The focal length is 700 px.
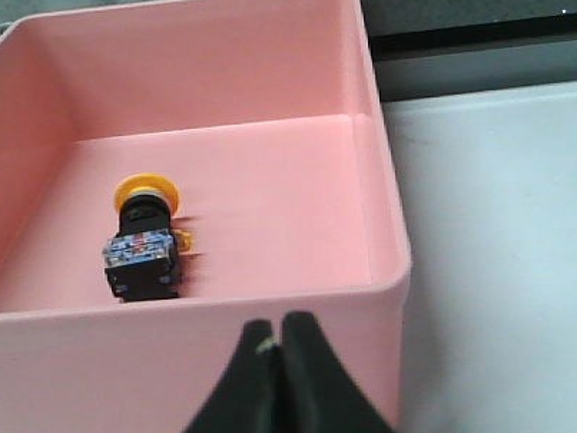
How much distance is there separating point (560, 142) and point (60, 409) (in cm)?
33.7

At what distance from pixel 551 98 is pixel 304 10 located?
18.5 centimetres

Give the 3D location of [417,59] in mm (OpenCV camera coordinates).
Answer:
(93, -114, 504)

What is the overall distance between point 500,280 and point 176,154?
244 mm

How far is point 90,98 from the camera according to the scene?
508mm

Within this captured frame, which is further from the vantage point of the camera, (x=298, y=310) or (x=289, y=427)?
(x=298, y=310)

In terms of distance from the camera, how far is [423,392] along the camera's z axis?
0.30 m

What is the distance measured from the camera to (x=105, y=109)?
1.680 ft

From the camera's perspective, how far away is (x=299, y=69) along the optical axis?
1.606 ft

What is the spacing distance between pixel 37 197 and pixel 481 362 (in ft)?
0.99

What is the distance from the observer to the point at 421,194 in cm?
42.0

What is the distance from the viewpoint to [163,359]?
0.777 feet

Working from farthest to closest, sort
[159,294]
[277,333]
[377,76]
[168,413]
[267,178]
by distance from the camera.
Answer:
[377,76], [267,178], [159,294], [168,413], [277,333]

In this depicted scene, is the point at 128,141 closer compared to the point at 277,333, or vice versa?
the point at 277,333

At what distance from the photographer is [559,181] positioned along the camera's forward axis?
1.351ft

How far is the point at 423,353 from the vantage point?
31.8 centimetres

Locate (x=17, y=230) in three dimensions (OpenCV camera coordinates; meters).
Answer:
(-0.166, 0.008, 0.433)

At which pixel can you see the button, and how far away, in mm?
[143,237], 361 mm
